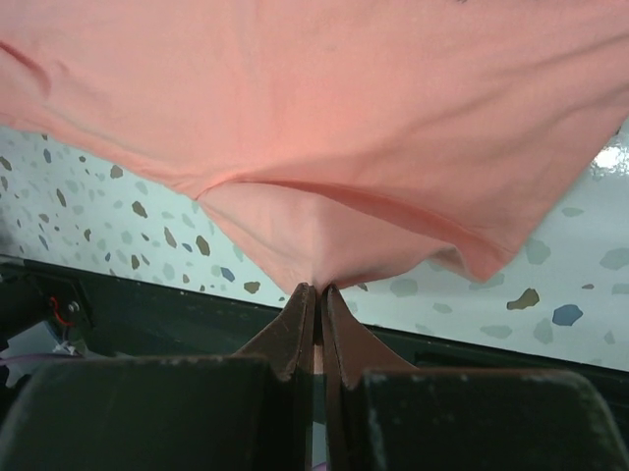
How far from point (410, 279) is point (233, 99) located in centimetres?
16.1

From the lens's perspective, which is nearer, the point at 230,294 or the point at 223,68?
the point at 223,68

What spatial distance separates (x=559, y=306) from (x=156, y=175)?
0.963 ft

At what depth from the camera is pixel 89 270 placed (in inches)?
17.59

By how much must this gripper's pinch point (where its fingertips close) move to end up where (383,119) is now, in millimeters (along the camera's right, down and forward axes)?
(34, -82, 54)

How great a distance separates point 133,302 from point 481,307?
1.180 ft

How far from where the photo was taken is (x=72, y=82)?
30.8 cm

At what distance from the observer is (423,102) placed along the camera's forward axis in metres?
0.19

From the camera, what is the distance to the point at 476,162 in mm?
193

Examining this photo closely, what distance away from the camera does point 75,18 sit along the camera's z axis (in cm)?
28.8

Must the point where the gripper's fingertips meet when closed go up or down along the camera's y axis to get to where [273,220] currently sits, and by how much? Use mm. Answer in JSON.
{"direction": "up", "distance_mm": 31}

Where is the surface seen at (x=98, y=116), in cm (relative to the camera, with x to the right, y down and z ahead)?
(-17.8, -10.0, 30.4)

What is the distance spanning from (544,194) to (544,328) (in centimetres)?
7.9

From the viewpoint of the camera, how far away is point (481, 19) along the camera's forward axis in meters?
0.17

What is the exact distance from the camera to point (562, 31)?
0.16m

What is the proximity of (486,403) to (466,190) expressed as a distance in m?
0.18

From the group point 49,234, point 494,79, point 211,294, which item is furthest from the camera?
point 49,234

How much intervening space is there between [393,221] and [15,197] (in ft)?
1.59

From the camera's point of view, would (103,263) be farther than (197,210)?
Yes

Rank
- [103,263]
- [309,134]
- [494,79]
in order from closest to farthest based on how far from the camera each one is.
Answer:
[494,79] → [309,134] → [103,263]

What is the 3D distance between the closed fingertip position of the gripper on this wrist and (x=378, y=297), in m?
0.12

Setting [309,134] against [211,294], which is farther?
[211,294]

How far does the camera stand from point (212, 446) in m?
0.03

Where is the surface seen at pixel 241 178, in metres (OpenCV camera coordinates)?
(-0.055, -0.043, 0.260)

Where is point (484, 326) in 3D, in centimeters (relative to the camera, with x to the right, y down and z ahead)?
(9.8, 5.2, 23.4)

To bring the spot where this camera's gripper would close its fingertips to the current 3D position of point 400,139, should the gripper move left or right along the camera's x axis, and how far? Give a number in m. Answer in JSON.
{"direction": "right", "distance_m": 0.043}

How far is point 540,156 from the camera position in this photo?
0.593 feet
